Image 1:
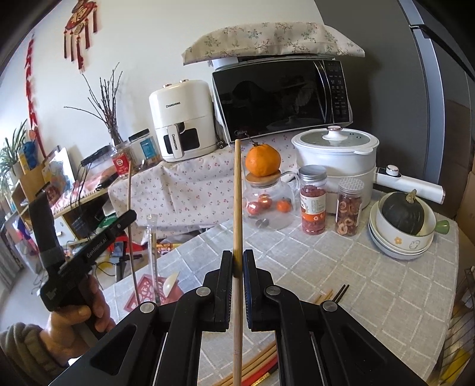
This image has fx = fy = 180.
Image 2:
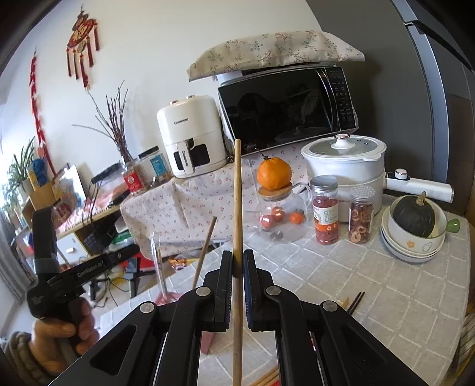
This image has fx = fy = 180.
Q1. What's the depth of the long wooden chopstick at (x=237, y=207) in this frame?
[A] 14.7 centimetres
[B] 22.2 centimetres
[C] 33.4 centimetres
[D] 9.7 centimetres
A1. [A] 14.7 centimetres

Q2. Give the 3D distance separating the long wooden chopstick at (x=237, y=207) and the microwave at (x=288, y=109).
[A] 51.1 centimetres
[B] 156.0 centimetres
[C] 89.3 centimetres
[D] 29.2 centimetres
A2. [A] 51.1 centimetres

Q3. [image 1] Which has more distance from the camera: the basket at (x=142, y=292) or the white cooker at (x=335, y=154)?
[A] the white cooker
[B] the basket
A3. [A] the white cooker

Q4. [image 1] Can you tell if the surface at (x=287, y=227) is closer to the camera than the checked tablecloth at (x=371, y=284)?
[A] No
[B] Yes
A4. [A] No

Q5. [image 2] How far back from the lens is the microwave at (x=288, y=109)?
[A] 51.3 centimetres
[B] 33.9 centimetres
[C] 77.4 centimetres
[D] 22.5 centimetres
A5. [A] 51.3 centimetres

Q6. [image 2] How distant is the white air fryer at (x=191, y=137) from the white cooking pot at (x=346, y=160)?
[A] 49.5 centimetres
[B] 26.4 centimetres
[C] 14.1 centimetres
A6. [A] 49.5 centimetres

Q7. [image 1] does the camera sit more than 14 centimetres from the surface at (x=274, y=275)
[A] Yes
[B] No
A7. [A] Yes

